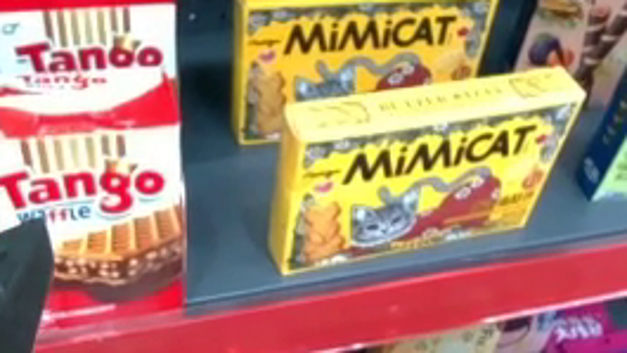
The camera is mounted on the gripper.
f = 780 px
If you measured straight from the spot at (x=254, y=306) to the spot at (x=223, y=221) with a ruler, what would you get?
0.07 m
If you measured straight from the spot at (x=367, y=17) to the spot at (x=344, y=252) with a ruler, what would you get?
0.16 m
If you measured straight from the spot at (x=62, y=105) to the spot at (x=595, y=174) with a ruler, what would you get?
0.37 m
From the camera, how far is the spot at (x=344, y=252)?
0.48 m
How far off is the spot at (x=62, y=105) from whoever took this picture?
0.35 m
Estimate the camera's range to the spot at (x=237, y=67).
0.53 m
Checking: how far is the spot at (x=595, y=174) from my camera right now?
0.55 m
